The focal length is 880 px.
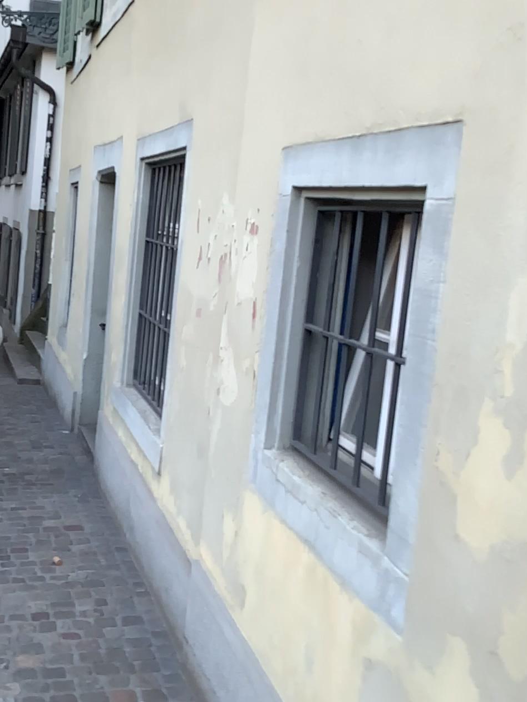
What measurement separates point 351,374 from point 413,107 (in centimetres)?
73

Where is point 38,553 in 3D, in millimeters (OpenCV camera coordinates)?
(-1111, 996, 4349)

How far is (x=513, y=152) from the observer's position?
1.50 metres

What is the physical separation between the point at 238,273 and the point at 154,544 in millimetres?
1441

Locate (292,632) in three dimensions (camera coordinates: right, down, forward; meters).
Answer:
(0.07, 0.74, 2.36)

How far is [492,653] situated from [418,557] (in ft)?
0.95

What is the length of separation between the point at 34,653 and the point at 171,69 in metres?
2.78

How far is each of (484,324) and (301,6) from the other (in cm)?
140

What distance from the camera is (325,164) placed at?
7.73ft

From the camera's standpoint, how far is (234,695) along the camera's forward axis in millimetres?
2743

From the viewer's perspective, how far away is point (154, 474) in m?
4.25

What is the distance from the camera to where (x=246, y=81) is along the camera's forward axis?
305 centimetres

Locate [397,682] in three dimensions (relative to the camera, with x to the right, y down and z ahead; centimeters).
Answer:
(26, 66, 181)

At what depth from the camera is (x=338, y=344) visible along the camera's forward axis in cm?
246

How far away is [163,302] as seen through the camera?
4.51 meters

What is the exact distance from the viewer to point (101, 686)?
3.10 meters

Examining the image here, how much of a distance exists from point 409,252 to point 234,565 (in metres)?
1.34

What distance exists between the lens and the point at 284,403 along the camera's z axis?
2624 mm
